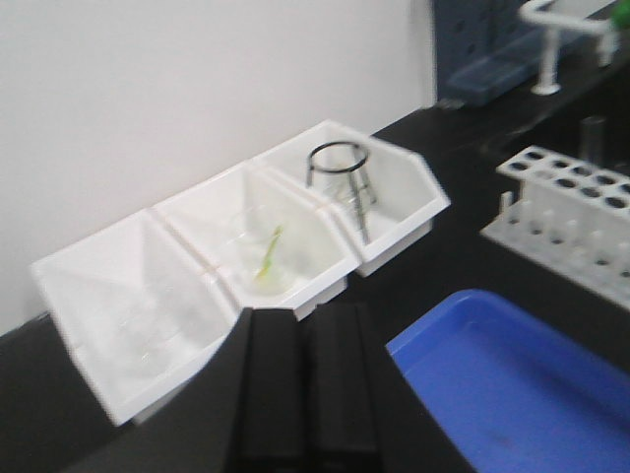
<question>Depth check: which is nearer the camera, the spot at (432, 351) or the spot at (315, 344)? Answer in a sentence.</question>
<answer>When the spot at (432, 351) and the spot at (315, 344) are compared by distance to the camera, the closer is the spot at (315, 344).</answer>
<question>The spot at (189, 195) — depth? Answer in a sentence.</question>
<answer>The distance between the camera and the spot at (189, 195) comes out to 66.7 cm.</answer>
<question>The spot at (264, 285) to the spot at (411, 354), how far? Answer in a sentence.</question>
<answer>The vector from the spot at (264, 285) to the spot at (411, 354) has a length of 21.5 cm.</answer>
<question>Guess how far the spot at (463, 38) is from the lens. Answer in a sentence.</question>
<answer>The spot at (463, 38) lies at roughly 94.5 cm from the camera.</answer>
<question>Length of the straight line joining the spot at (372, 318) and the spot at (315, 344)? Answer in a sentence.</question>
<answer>Measured in 3D, the distance from the spot at (372, 318) to the spot at (315, 344) is 50.2 cm.</answer>
